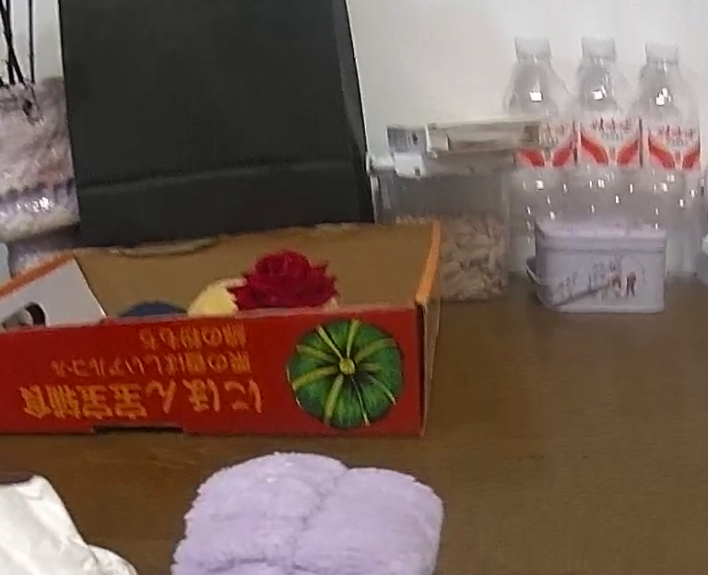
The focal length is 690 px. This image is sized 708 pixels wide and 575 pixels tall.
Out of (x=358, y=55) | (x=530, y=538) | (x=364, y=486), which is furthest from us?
(x=358, y=55)

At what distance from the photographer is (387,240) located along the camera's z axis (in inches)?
21.26

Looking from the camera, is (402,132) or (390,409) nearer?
(390,409)

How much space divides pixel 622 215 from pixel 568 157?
7.1cm

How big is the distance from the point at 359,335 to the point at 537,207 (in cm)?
31.2

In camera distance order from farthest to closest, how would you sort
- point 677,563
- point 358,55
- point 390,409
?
point 358,55, point 390,409, point 677,563

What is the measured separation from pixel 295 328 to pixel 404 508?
207 millimetres

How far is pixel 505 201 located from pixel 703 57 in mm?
273

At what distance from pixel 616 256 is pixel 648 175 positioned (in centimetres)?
11.4

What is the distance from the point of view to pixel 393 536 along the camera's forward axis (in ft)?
0.40

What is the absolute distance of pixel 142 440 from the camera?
1.188ft

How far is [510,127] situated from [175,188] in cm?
27.7

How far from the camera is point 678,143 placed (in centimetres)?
56.0

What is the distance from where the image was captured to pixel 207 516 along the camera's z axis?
0.420 ft

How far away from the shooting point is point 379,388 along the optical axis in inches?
13.21

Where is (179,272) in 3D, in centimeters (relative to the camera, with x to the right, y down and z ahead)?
(-14.8, -1.6, 57.6)

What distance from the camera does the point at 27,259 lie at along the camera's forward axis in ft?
1.99

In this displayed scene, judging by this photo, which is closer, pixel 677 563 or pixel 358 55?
pixel 677 563

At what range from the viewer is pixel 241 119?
54.7 cm

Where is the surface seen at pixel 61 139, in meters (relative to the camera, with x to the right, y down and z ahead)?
(-0.261, -0.146, 0.582)

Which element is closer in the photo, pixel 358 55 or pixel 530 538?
pixel 530 538

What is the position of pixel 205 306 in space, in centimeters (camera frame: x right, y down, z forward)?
(-9.6, 1.1, 43.8)

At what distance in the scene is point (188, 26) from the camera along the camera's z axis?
53.6cm
